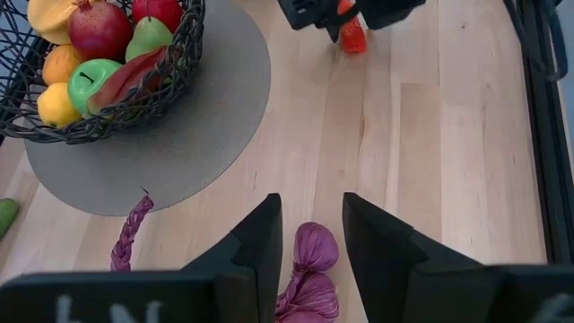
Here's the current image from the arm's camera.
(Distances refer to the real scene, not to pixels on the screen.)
Operator: Can you measure the spot at [88, 178] to the spot at [425, 31]? Roughly is fine. Use a full sentence.
Robot: The Euclidean distance from the spot at [88, 178] to the spot at [425, 31] measures 50 centimeters.
Operator: Estimate, in the real 3D scene, the distance from the spot at [64, 56] to the spot at [265, 269]. Roughly is fine. Use a full sentence.
Robot: The distance of the spot at [64, 56] from the spot at [265, 269] is about 47 centimeters.
Operator: Is the spot at [261, 68] in excess of 53 centimeters from the lens?
Robot: no
Operator: What distance is the spot at [265, 269] from the camera at? Roughly is fine. Use a full sentence.
Robot: In this image, the depth of the spot at [265, 269] is roughly 6 centimeters.
Operator: How much distance separates the camera from the spot at [175, 39]? Roughly is fine. Use a full sentence.
Robot: The camera is separated from the spot at [175, 39] by 33 centimeters.
